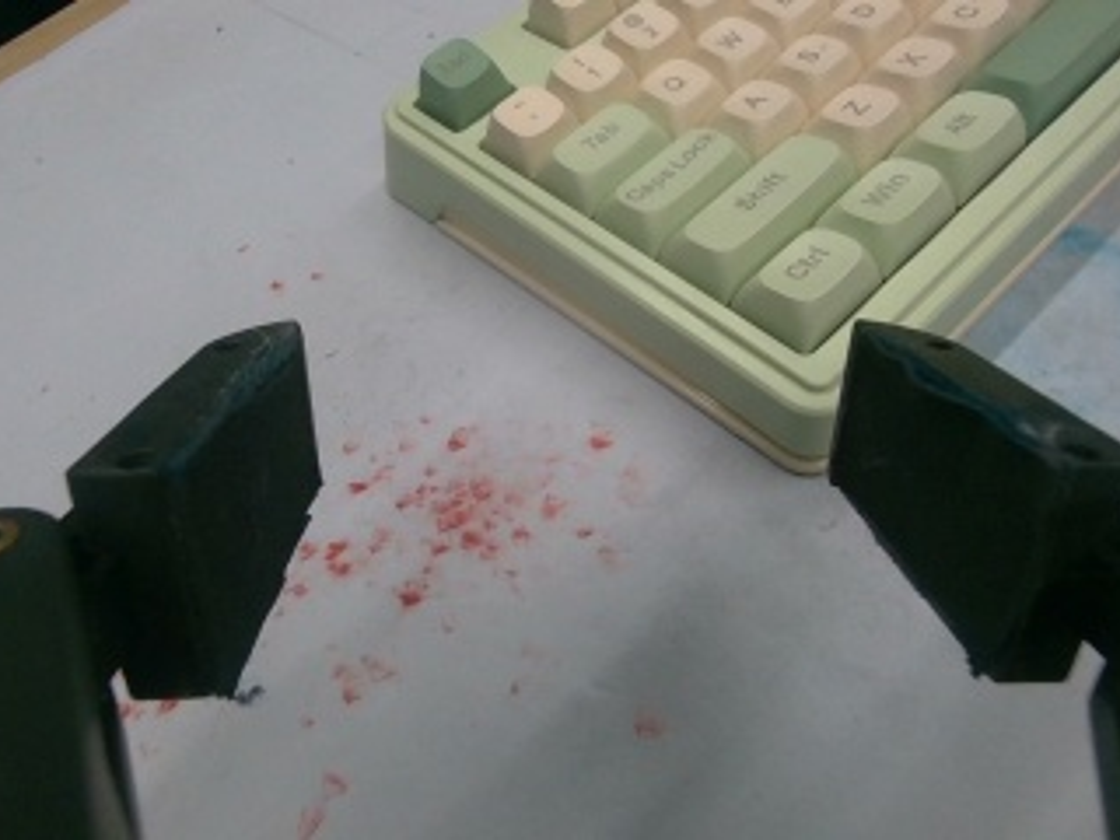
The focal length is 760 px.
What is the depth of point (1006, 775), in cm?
11.4
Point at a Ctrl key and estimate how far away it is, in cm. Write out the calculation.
Location: (817, 281)
Edge pixels: (767, 331), (857, 241)
Size in the image = sqrt((857 - 767)**2 + (331 - 241)**2) = 127 px
Real size ~ 2.3 cm
Distance from the camera = focal length * real size / size in the image = 760 * 2.3 / 127 = 13.8 cm
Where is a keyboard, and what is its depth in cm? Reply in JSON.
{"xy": [750, 173], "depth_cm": 15.4}
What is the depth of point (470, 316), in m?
0.191
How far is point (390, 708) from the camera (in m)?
0.141
